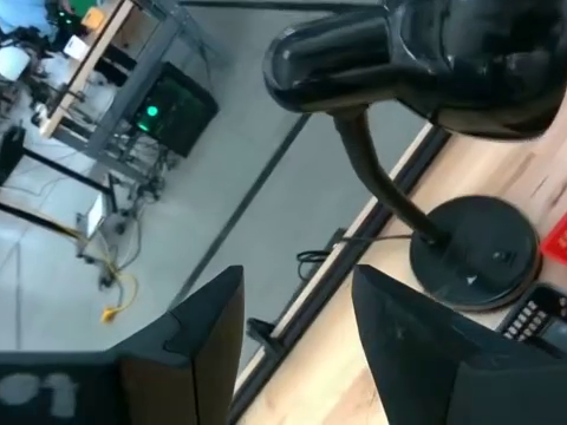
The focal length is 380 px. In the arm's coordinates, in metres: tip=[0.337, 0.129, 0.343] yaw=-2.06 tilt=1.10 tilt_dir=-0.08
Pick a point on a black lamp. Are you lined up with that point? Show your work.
Black lamp: at (442, 71)
Spot straight below the gripper: (525, 415)
Offset right in the image ≈ 0.052 m, ignoring height (the point only appears left of the landing spot because of the viewpoint)
Offset up in the image ≈ 0.138 m
Image right, in the arm's axes = (cos(yaw), sin(yaw)) = (cos(-2.06), sin(-2.06)) = (-0.470, -0.883)
Image up, in the arm's axes = (-sin(yaw), cos(yaw)) = (0.883, -0.470)
Move = offset right × image right + offset up × image up = 0.052 × (-0.470, -0.883) + 0.138 × (0.883, -0.470) = (0.097, -0.111) m
New position = tip + move = (0.337, 0.129) + (0.097, -0.111) = (0.434, 0.018) m
Length of the move = √(0.097² + (-0.111)²) = 0.147 m
Lined up (within 0.02 m)? 0.147 ≥ 0.02, so no
